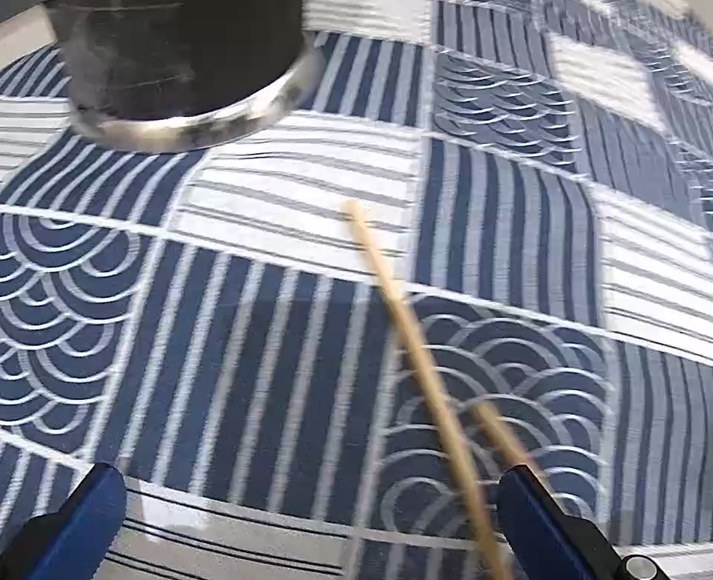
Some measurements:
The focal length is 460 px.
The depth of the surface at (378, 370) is 12.8 cm.
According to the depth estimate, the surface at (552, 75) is 22.3 cm from the camera.
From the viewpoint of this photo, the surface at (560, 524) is 8.0 cm away.
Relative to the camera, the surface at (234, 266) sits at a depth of 13.8 cm.
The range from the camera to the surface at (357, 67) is 19.8 cm.
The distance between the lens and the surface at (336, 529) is 10.6 cm.
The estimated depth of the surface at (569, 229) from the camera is 16.6 cm.
